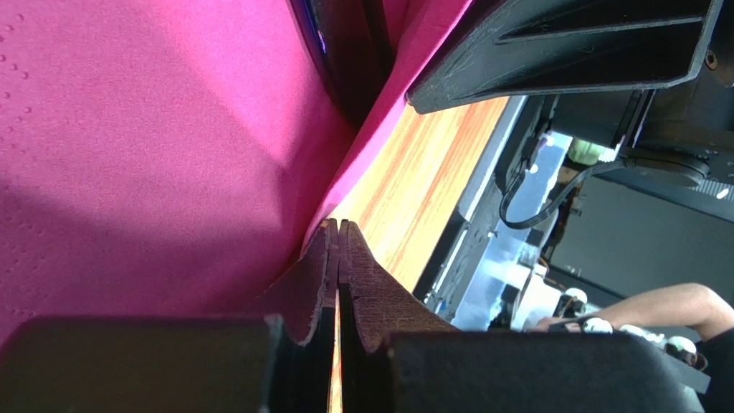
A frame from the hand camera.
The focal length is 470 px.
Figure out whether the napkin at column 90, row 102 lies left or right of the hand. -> Should be left.
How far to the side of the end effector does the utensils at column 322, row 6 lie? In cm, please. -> Roughly 0.3 cm to the left.
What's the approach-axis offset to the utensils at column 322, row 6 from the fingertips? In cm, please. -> Estimated 1.2 cm.
